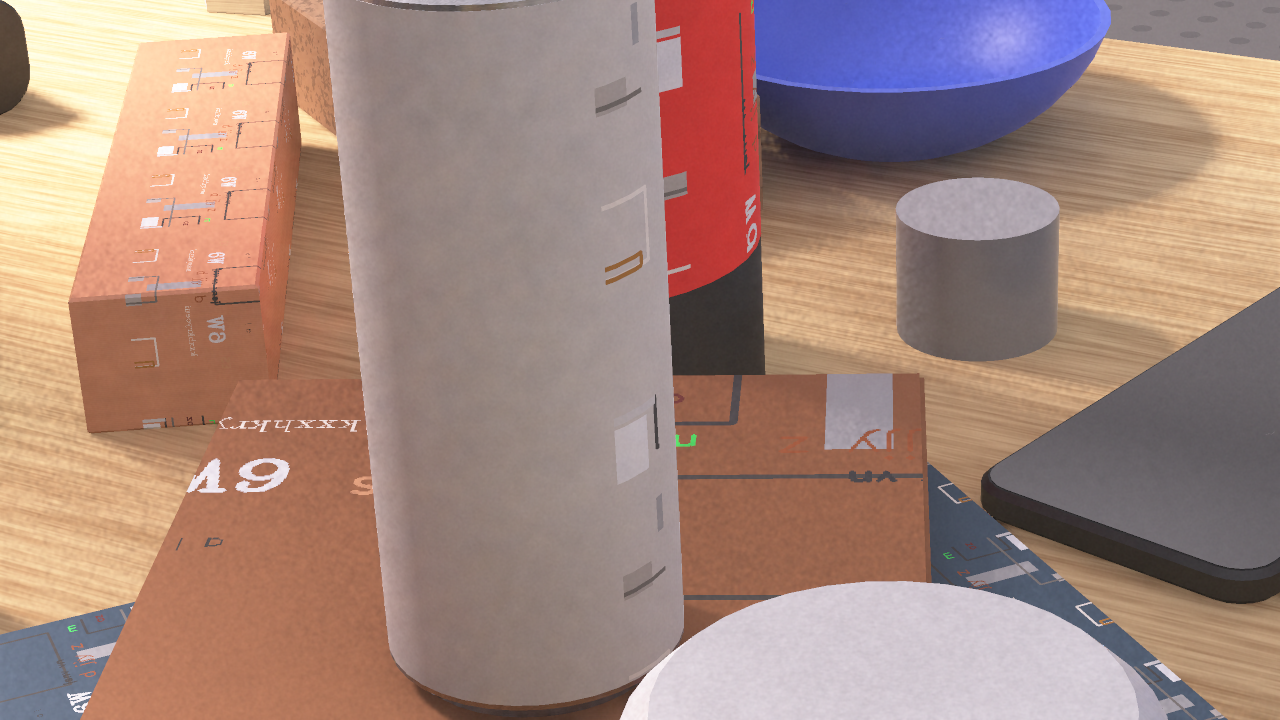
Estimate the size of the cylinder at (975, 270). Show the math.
Physical span ≈ 4.0 cm
Endpoints: (896, 270), (1057, 270)
Apparent span = 1057 - 896 = 161 px
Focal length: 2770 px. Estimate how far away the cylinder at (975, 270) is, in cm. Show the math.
Depth = focal length · physical span / apparent span = 2770 · 4.0 / 161 = 68.8 cm
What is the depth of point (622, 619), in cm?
47.2
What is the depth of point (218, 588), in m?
0.524
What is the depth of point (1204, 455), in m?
0.622
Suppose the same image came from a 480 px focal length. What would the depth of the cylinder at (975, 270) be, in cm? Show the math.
Depth = focal length · physical span / apparent span = 480 · 4.0 / 161 = 11.9 cm
